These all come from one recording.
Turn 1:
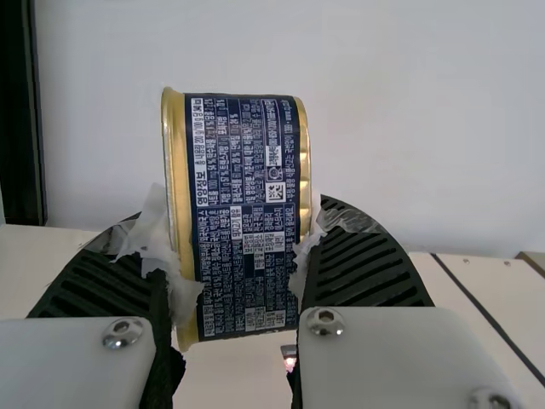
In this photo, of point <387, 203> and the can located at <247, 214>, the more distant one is point <387, 203>.
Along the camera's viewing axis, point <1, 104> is 39.2 cm out.
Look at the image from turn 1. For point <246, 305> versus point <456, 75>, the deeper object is point <456, 75>.
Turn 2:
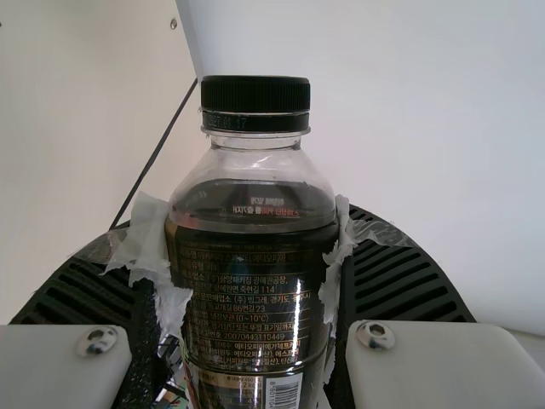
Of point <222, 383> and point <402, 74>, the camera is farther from point <402, 74>.
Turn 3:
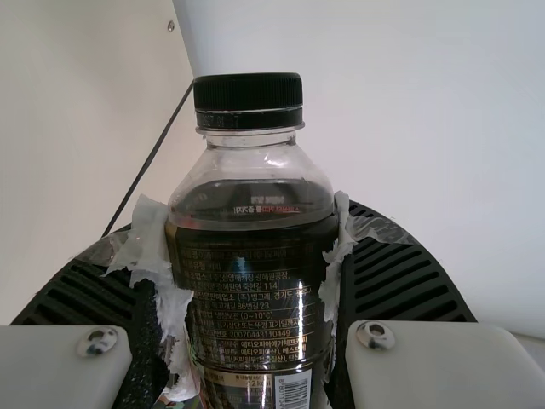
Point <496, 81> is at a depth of 41.5 cm.
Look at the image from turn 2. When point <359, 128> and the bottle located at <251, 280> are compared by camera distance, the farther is point <359, 128>.
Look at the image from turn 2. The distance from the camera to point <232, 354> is 9.9 cm.
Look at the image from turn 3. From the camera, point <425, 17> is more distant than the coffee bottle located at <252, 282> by 28.1 cm.
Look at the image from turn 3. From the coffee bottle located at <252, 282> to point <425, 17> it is 40.5 cm.
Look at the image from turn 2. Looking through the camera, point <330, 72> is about 50.0 cm away.
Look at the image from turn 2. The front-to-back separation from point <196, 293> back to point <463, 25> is 27.2 cm.
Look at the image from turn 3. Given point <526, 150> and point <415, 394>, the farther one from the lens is point <526, 150>.
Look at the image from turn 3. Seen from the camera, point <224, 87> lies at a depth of 9.5 cm.
